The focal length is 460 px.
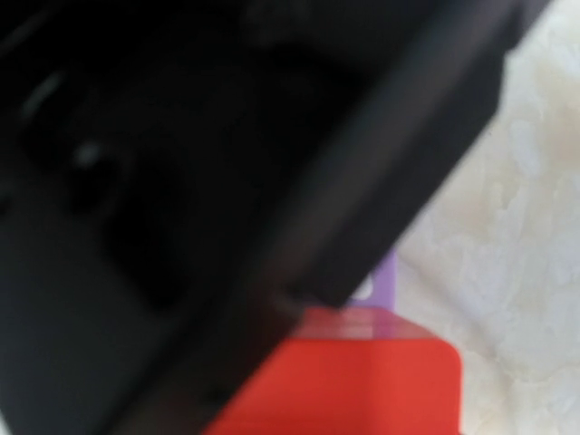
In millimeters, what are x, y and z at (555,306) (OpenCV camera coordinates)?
(125, 41, 193)

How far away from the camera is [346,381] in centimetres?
7.4

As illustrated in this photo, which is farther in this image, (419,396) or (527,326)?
(527,326)

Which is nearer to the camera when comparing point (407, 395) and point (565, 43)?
point (407, 395)

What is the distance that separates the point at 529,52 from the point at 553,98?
0.025m

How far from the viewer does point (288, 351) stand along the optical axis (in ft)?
0.247

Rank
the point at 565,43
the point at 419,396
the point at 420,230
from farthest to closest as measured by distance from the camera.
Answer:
the point at 565,43
the point at 420,230
the point at 419,396

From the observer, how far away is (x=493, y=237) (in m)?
0.188

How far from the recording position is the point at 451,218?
185mm

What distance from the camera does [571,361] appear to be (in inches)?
7.61

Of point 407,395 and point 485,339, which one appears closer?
point 407,395

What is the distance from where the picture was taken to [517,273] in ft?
0.622

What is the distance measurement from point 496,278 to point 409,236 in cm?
4.6

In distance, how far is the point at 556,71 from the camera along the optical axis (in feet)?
0.655

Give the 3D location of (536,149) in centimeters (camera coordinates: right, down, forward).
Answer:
(11.5, -3.1, 19.5)

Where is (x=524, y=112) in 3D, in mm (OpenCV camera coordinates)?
(109, -48, 194)

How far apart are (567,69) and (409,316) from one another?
146mm

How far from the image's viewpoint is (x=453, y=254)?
0.184m

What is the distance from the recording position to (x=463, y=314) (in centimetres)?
18.4

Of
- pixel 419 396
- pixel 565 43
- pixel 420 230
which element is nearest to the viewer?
pixel 419 396

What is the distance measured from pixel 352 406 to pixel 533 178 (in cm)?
16.4

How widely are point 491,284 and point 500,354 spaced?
32 mm

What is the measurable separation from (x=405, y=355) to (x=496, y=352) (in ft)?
0.451
